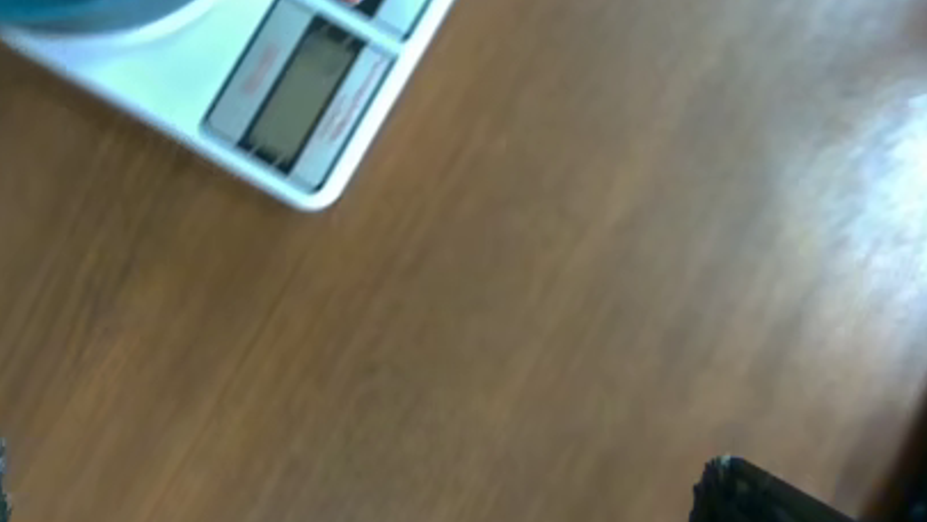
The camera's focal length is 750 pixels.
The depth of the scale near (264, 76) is 0.304m.
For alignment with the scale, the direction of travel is left.
